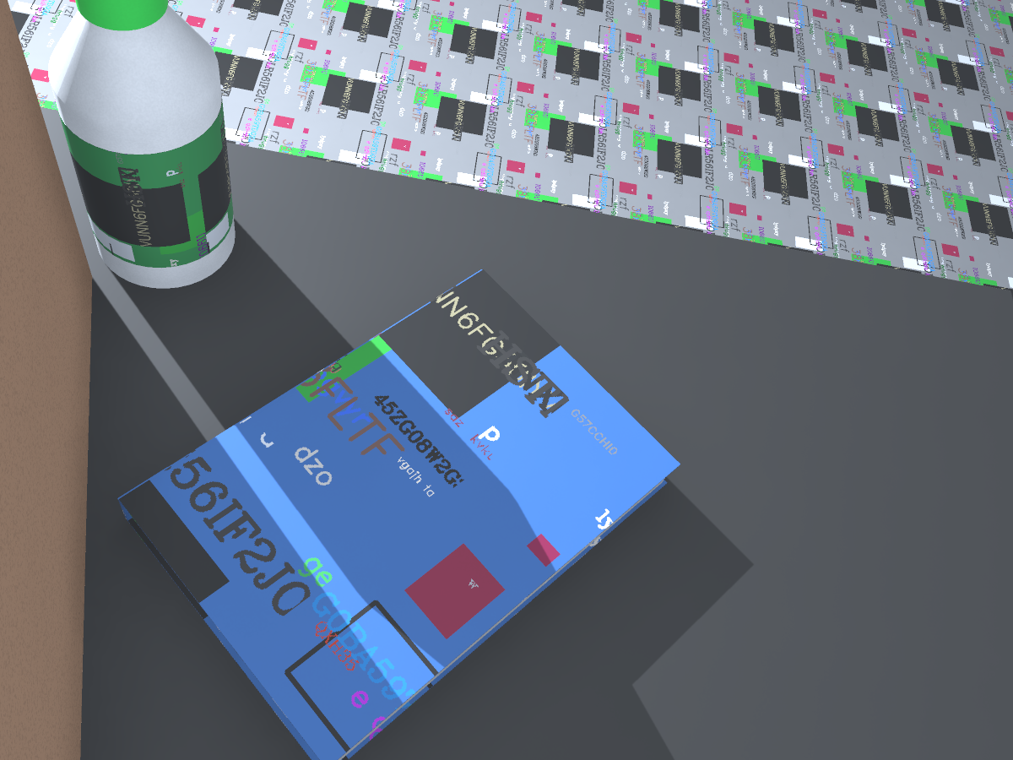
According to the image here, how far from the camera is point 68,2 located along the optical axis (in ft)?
5.03

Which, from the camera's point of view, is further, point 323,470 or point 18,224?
point 323,470

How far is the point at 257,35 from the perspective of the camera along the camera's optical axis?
1565mm

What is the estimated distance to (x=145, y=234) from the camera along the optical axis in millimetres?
401

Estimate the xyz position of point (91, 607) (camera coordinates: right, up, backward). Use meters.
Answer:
(-0.150, -0.083, -0.358)

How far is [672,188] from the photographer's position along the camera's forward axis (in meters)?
1.54

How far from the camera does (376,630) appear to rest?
0.35 meters

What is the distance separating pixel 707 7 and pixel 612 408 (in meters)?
1.58

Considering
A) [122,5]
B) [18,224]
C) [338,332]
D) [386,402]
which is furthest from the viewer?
[338,332]

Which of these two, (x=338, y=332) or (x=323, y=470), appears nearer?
(x=323, y=470)

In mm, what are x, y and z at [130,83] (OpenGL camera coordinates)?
(-131, 104, -345)

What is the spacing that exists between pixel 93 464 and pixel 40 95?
4.072ft

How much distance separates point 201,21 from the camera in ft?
5.12

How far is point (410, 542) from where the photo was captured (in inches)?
14.61

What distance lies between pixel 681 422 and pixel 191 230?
0.23m

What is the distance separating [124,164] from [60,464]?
4.48 inches

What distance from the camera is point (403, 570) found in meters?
0.36
